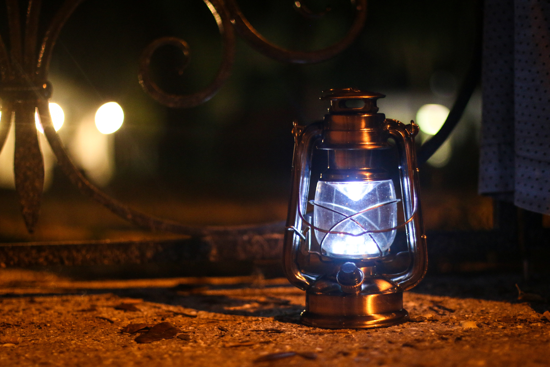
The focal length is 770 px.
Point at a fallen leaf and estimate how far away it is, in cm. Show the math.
Pixel: (158, 333)
Opposite edges: (135, 340), (178, 328)
Apparent size = sqrt((178 - 135)**2 + (340 - 328)**2) = 45 px
Actual size ~ 4.5 cm
Distance = focal length * actual size / apparent size = 770 * 4.5 / 45 = 77.0 cm
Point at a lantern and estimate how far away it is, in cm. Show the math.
Pixel: (354, 215)
Opposite edges: (354, 328), (356, 90)
Apparent size = sqrt((356 - 354)**2 + (328 - 90)**2) = 238 px
Actual size ~ 24.5 cm
Distance = focal length * actual size / apparent size = 770 * 24.5 / 238 = 79.3 cm
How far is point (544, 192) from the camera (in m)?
0.832
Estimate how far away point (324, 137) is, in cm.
78.9
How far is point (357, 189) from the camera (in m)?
0.788
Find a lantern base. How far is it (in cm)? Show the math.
Pixel: (354, 310)
Opposite edges: (302, 312), (406, 310)
Apparent size = sqrt((406 - 302)**2 + (312 - 310)**2) = 104 px
Actual size ~ 10.5 cm
Distance = focal length * actual size / apparent size = 770 * 10.5 / 104 = 77.7 cm
